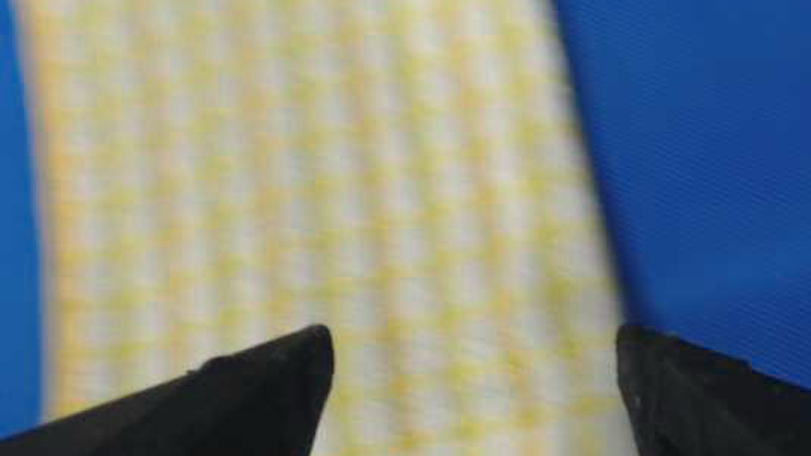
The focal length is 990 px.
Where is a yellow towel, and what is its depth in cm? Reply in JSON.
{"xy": [294, 131], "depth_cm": 24.2}
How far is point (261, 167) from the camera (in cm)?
24.1
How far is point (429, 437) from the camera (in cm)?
22.1
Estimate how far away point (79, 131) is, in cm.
25.0
